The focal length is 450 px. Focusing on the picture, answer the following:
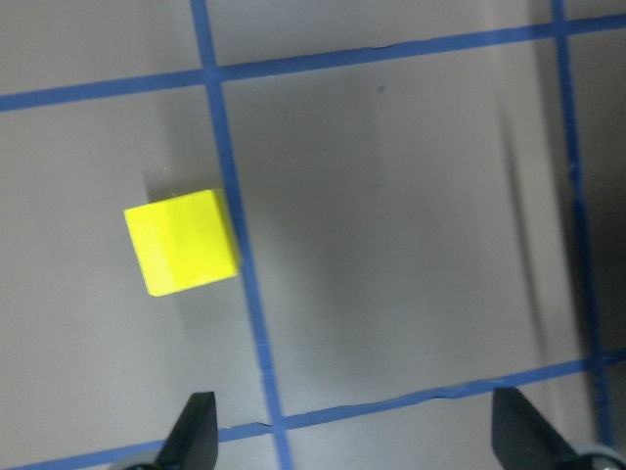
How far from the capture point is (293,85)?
30.0 centimetres

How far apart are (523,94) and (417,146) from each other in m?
0.08

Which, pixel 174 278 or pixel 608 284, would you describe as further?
pixel 608 284

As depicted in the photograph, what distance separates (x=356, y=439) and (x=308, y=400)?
4.7cm

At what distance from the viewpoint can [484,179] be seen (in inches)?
12.56

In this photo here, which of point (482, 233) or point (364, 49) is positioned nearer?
point (364, 49)

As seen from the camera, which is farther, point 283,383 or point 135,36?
point 283,383

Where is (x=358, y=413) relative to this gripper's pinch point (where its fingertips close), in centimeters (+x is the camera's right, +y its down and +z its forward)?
(1.8, 7.2, 16.9)

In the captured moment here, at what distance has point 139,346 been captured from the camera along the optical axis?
310mm

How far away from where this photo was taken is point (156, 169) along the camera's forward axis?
298mm

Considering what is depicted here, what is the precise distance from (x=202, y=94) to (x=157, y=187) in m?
0.07

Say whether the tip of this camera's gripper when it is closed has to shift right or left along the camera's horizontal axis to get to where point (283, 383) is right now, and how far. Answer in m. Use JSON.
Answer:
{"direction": "left", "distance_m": 0.036}

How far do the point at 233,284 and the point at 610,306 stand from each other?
0.28 meters

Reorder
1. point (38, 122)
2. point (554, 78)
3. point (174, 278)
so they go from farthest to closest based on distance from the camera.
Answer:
1. point (554, 78)
2. point (38, 122)
3. point (174, 278)

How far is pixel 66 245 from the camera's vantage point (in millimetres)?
298

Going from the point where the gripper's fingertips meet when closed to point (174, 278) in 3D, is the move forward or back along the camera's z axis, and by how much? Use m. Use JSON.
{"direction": "forward", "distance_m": 0.107}

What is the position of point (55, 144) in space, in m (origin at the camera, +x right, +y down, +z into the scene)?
(-0.168, -0.058, 0.290)

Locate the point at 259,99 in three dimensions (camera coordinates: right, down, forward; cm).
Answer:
(-3.8, -8.9, 29.9)

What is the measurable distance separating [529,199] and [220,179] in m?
0.22

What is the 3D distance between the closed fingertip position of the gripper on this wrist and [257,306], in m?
0.16

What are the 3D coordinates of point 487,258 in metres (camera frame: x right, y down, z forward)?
(0.122, 0.018, 0.325)

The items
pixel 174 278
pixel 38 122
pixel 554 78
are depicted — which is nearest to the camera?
pixel 174 278

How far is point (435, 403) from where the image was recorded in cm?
33.3

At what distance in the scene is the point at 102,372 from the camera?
1.016ft

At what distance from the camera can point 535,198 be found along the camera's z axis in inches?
12.73

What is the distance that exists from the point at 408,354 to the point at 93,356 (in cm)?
22.0

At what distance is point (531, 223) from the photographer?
0.33m
